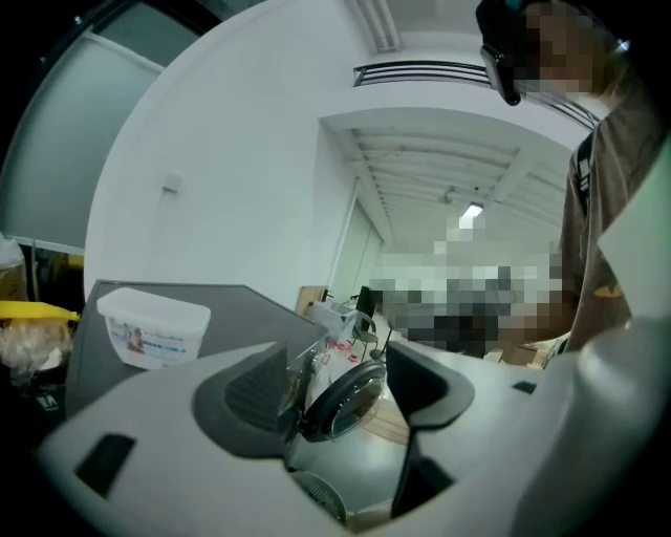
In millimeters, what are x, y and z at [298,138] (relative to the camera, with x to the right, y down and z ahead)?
(-316, -1059, 1075)

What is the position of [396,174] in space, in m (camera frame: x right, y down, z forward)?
(0.909, -1.401, 2.108)

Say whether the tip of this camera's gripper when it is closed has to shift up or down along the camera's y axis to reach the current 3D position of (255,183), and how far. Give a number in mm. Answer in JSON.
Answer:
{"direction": "up", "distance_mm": 617}

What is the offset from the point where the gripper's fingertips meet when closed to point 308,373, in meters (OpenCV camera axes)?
(-0.085, 0.244, 0.278)

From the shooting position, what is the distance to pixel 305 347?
1.155ft

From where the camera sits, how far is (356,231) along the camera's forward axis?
297.4 cm

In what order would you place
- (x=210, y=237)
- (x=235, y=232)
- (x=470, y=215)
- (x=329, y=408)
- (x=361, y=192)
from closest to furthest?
(x=329, y=408) < (x=210, y=237) < (x=235, y=232) < (x=470, y=215) < (x=361, y=192)

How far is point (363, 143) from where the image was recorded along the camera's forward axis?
1.691m

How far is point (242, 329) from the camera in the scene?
1.073ft

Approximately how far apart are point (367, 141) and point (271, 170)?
1.375 m

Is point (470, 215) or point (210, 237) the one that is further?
point (470, 215)

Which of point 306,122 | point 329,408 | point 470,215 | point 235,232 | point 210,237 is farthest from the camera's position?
point 470,215

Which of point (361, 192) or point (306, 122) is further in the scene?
point (361, 192)

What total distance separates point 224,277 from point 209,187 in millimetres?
571

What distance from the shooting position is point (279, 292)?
56.58 inches

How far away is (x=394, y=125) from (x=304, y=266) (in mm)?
1633

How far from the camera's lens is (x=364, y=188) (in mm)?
2498

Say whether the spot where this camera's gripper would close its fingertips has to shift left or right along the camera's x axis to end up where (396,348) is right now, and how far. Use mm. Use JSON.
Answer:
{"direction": "right", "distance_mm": 33}

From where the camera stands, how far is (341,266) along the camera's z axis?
9.070 ft

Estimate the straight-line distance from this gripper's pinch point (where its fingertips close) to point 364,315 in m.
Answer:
2.581

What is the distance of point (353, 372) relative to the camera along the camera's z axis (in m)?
0.525

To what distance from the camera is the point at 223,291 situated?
52.1 centimetres

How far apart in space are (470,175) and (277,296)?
2640 millimetres

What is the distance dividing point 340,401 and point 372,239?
3.893 m

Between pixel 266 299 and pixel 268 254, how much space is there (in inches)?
28.11

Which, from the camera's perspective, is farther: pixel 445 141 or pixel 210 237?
pixel 445 141

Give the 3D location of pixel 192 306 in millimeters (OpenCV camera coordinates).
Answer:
(-221, 61, 189)
